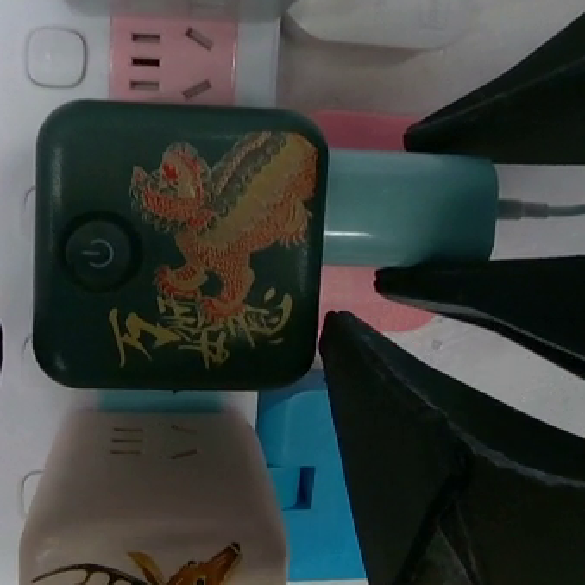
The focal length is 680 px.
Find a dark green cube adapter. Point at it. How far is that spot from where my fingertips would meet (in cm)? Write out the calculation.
Where the fingertips would meet: pixel (163, 322), depth: about 14.8 cm
Dark green cube adapter: pixel (180, 214), depth: about 12.7 cm
Ahead = object depth - fingertip depth = 12.7 - 14.8 = -2.1 cm
Right of the fingertips: about 0.4 cm
Down from the fingertips: about -2.4 cm
Straight-line distance = sqrt(ahead^2 + right^2 + down^2) = sqrt((-2.1)^2 + 0.4^2 + (-2.4)^2) = 3.2 cm
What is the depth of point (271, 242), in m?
0.129
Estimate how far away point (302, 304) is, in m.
0.131
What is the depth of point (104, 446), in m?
0.169
